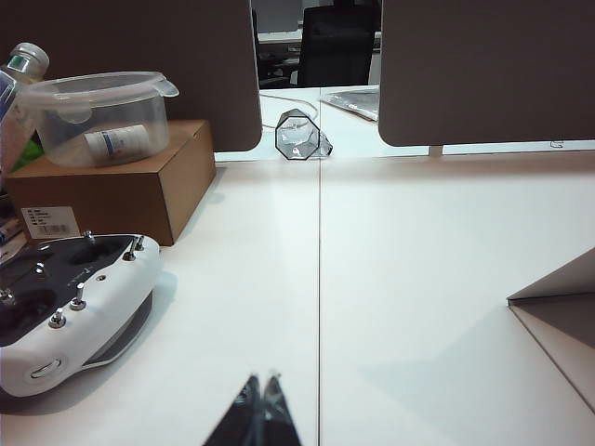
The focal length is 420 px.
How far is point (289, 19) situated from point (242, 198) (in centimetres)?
273.3

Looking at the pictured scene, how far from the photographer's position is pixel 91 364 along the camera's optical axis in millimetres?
308

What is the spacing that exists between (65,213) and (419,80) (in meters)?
0.53

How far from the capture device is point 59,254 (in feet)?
1.19

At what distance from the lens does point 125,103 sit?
459mm

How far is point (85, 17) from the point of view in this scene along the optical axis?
59.3 centimetres

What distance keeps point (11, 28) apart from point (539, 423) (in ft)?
2.51

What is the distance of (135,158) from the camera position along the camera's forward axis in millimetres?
484

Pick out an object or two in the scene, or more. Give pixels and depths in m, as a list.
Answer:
- tub [98,117]: 0.450 m
- white remote controller [71,307]: 0.289 m
- small labelled bottle [117,144]: 0.466 m

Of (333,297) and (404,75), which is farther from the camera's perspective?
(404,75)

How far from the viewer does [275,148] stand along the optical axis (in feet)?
2.45

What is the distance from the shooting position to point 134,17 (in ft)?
1.96

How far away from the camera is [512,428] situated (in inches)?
10.47

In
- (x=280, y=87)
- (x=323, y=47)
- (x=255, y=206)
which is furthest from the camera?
(x=280, y=87)

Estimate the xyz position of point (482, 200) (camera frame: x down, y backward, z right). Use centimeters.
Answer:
(-3.2, -56.2, 23.6)

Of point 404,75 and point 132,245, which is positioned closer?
point 132,245

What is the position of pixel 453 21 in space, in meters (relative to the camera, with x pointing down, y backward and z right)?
(-0.292, -0.612, 0.213)

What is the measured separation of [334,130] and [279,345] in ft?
2.12
